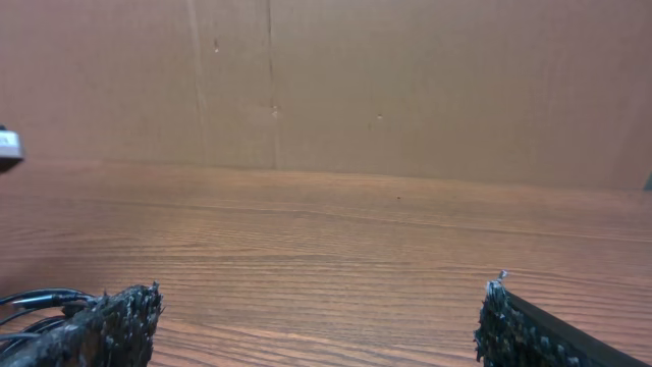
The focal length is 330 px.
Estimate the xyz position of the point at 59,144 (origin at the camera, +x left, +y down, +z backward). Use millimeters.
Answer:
(566, -81, -703)

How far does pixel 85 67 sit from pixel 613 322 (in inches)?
34.38

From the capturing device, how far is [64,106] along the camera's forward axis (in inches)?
26.19

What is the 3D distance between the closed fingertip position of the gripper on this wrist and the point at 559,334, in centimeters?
5.6

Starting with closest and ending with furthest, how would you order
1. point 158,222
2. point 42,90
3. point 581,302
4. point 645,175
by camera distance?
point 581,302, point 158,222, point 645,175, point 42,90

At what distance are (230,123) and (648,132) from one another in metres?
0.713

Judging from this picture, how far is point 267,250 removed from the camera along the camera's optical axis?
42.0 centimetres

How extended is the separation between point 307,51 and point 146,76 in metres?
0.311

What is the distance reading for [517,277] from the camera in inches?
14.67

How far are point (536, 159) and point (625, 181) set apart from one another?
0.157 meters

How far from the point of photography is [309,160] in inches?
25.20

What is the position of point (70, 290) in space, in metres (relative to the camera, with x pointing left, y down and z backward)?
(0.272, 0.117, -0.353)

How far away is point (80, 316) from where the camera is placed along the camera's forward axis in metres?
0.070

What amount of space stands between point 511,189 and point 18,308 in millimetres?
692

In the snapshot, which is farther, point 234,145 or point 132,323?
point 234,145

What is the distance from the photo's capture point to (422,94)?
562mm

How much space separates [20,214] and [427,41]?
27.00 inches

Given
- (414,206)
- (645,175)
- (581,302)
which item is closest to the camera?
(581,302)

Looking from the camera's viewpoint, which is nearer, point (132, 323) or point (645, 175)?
point (132, 323)

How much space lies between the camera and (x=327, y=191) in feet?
1.871

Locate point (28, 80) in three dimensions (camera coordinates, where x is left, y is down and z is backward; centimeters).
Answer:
(58.8, -20.3, -65.3)

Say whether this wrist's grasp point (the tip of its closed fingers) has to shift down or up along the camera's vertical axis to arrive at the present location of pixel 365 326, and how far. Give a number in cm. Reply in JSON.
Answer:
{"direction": "down", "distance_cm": 10.3}

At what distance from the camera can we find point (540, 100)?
538mm

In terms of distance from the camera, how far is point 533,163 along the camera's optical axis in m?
0.582

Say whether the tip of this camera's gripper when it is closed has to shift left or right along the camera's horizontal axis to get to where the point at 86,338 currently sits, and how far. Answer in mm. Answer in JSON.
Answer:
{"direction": "left", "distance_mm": 48}

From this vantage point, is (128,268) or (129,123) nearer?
(128,268)

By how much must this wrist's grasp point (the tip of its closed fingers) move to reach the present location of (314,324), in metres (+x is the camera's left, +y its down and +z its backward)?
(0.008, 0.102, -0.221)
